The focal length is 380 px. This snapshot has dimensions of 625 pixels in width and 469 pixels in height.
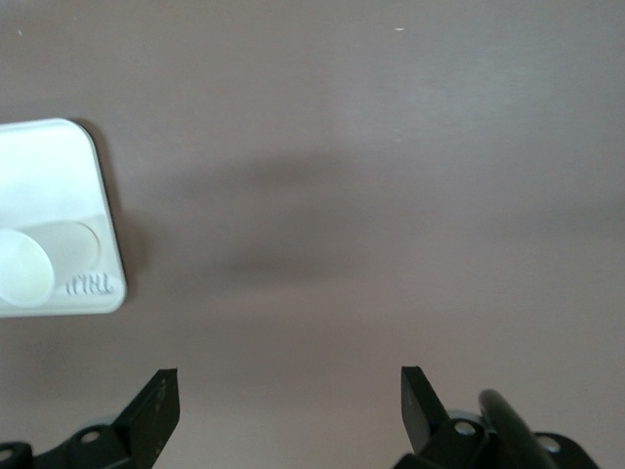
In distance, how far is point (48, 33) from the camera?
0.38 m

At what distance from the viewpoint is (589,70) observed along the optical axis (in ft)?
1.09

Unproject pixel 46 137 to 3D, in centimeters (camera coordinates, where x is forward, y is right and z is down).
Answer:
(40.4, -29.0, -10.7)

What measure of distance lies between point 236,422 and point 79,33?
472mm

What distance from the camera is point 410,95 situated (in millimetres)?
356

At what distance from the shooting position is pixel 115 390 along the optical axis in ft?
1.60

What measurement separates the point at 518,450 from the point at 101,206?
0.44 metres

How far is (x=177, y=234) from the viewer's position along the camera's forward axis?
421 mm

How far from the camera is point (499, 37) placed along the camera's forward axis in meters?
0.33

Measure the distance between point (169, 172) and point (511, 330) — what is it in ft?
1.32

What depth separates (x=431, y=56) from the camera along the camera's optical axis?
345 millimetres

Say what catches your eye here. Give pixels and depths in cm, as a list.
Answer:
- tray [60, 176]: 41.5 cm

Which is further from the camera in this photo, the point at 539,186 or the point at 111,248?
the point at 111,248

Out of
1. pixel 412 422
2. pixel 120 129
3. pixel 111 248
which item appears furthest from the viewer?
pixel 111 248

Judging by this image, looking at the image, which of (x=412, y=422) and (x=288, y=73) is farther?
(x=288, y=73)

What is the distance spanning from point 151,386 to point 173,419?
0.02 meters

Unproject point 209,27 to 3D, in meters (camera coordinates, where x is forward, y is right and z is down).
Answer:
(0.362, -0.102, -0.201)

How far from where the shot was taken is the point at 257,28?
35.7cm
